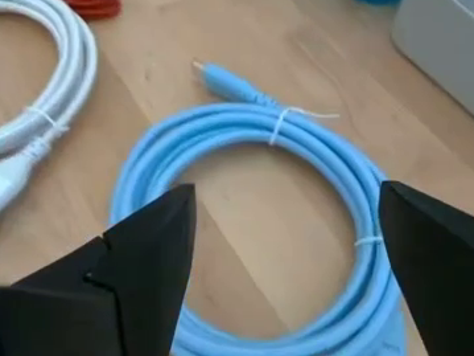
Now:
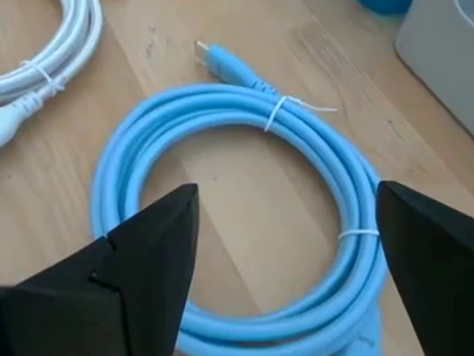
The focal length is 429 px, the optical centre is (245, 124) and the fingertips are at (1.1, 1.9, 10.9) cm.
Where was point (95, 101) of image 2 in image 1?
[101, 135]
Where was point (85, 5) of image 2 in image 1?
[79, 40]
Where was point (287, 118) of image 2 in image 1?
[291, 130]
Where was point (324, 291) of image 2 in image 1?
[346, 303]
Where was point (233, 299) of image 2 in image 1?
[260, 320]
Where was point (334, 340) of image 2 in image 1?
[360, 353]
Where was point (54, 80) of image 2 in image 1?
[58, 122]
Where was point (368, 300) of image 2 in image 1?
[389, 308]
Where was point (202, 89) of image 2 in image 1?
[204, 111]
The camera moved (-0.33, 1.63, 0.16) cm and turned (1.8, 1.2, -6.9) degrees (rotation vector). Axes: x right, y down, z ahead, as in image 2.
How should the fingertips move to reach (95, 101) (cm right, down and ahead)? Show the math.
Same point in image 1: (101, 135)
Lens distortion: small
Without the rotation = (101, 135) rotated by (-1.8, -1.2, 6.9) degrees = (90, 131)
Shift in y = 131 - 101 = 30 px
Pixels from centre = 131 - 124 = 7 px
Depth = (focal length · move down - pixels from centre · move ahead) / shift = (429 · 1.63 - 7 · 0.16) / 30 = (699.27 - 1.12) / 30 = 698.15 / 30 = 23.3 cm
Right of the camera = (x - centre x) · depth / focal length = (95 - 245) · 23.3 / 429 = -8.1 cm
Down from the camera = (y - centre y) · depth / focal length = (101 - 124) · 23.3 / 429 = -1.2 cm
Offset = (right, down, depth) - fingertips = (-8.1, -1.2, 23.3) - (1.1, 1.9, 10.9) = (-9.2, -3.1, 12.4) cm
Would the fingertips close on that exact spot? no
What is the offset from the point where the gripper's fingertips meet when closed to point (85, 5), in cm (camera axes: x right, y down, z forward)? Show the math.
Same point in image 1: (79, 40)
Lens distortion: small
Without the rotation = (79, 40) rotated by (-1.8, -1.2, 6.9) degrees = (80, 33)
Shift in y = 33 - 5 = 28 px
Pixels from centre = 33 - 124 = -91 px
Depth = (focal length · move down - pixels from centre · move ahead) / shift = (429 · 1.63 - (-91) · 0.16) / 28 = (699.27 - (-14.56)) / 28 = 713.83 / 28 = 25.5 cm
Right of the camera = (x - centre x) · depth / focal length = (85 - 245) · 25.5 / 429 = -9.5 cm
Down from the camera = (y - centre y) · depth / focal length = (5 - 124) · 25.5 / 429 = -7.1 cm
Offset = (right, down, depth) - fingertips = (-9.5, -7.1, 25.5) - (1.1, 1.9, 10.9) = (-10.6, -9.0, 14.6) cm
Would the fingertips close on that exact spot? no
